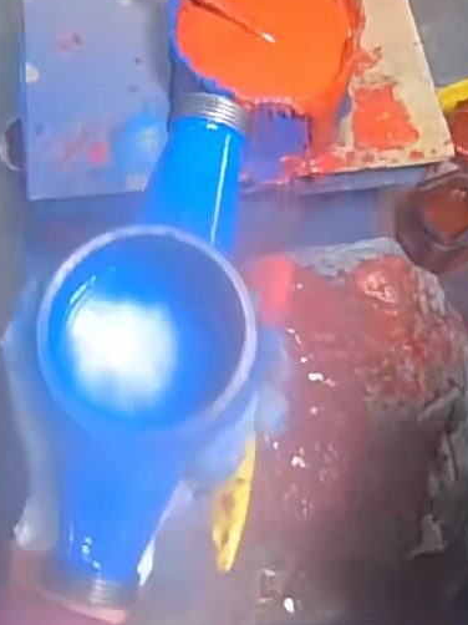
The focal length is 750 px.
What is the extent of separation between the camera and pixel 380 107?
68.4 centimetres

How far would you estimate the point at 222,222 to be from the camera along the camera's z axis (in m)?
0.345

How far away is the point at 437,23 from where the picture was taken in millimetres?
1057

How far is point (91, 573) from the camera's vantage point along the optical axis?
298mm

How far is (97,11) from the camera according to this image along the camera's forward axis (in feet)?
2.333

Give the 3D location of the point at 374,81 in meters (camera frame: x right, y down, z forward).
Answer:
(0.128, -0.214, 0.693)

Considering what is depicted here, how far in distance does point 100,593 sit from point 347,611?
0.528m

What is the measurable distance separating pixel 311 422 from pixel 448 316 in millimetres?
193

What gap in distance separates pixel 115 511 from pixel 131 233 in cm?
11.5

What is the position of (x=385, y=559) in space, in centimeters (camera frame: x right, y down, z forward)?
(14.9, 24.6, 77.7)

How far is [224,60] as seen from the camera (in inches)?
26.77

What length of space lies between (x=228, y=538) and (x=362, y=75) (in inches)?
19.41

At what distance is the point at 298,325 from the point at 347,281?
8.3cm

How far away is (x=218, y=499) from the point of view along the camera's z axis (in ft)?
1.145

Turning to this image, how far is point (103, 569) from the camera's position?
0.985 ft

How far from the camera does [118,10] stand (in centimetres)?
71.2

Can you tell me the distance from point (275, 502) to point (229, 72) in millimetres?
431

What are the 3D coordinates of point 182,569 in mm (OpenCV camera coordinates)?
(-52, 250, 740)
